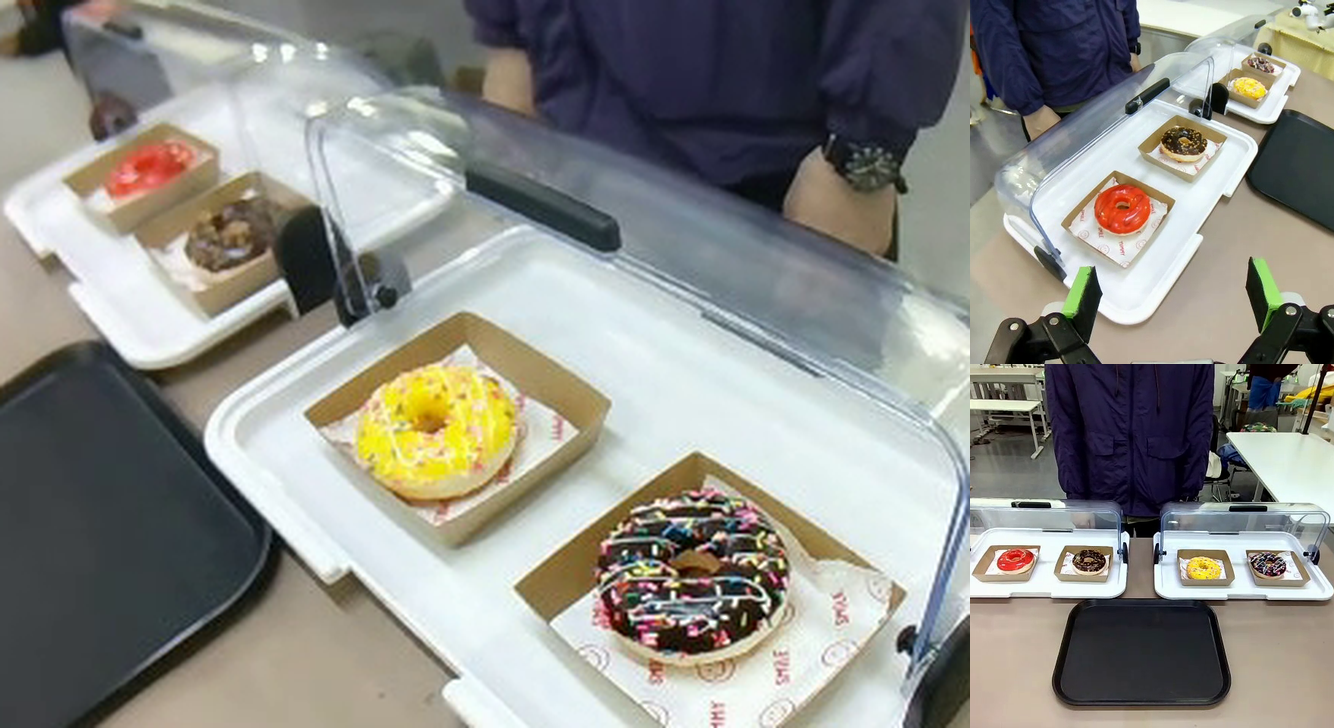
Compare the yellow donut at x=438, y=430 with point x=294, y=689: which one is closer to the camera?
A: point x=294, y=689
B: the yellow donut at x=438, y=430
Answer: A: point x=294, y=689
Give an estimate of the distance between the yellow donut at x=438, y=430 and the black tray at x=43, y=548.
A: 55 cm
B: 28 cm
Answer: B: 28 cm
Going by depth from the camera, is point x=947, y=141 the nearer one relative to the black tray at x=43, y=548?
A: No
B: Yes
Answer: A: No
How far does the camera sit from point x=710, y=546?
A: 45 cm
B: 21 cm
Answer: A: 45 cm
